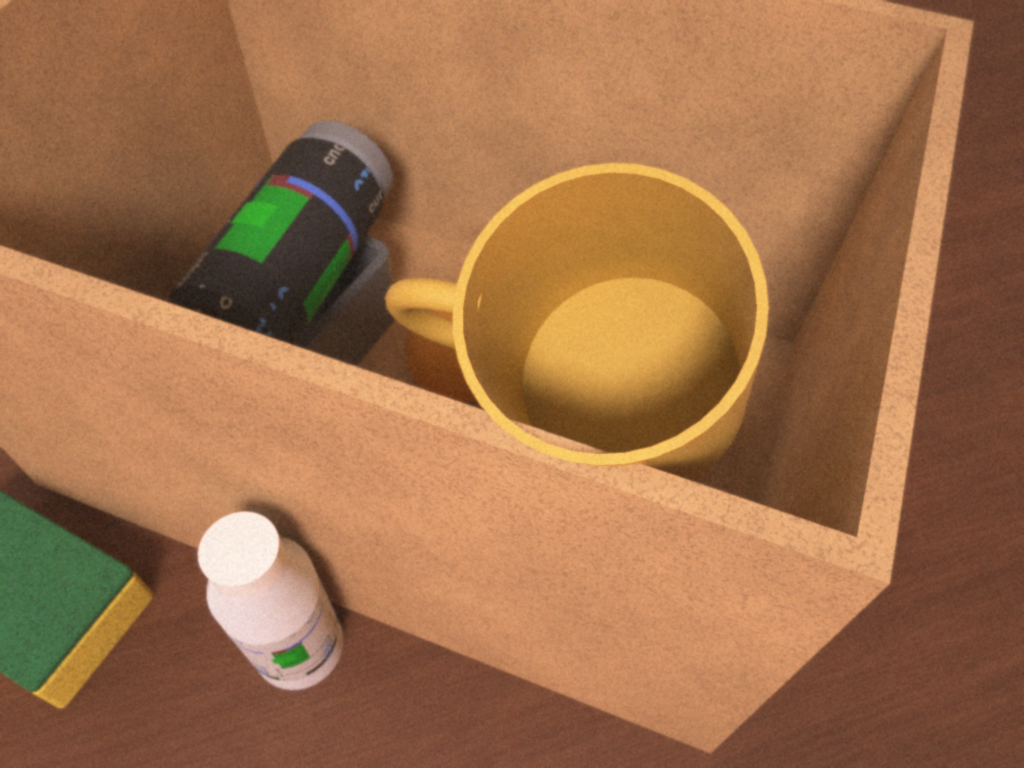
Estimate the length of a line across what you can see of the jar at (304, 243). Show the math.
True size: about 5.9 cm
Edge pixels: (242, 202), (343, 269)
Size in the image = sqrt((343 - 242)^2 + (269 - 202)^2) = 121 px
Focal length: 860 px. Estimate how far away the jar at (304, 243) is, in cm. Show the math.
Distance = focal length * true size / size in the image = 860 * 5.9 / 121 = 41.9 cm
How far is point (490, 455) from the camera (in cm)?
24.7
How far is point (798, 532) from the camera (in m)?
0.228
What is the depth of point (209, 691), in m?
0.416
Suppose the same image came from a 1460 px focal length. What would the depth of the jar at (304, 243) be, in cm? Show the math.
Distance = focal length * true size / size in the image = 1460 * 5.9 / 121 = 71.2 cm
